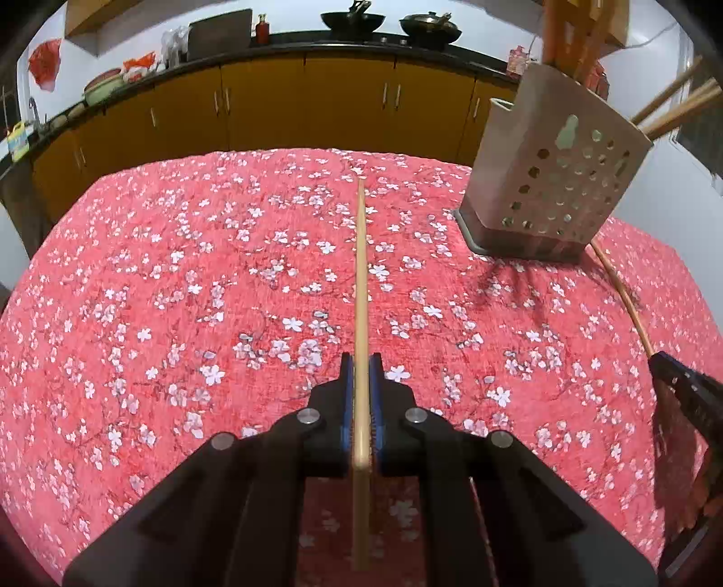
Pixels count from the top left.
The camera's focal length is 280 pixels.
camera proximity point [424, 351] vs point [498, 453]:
point [498, 453]
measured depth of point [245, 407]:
112 millimeters
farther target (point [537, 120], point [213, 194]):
point [213, 194]
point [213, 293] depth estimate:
151 millimeters
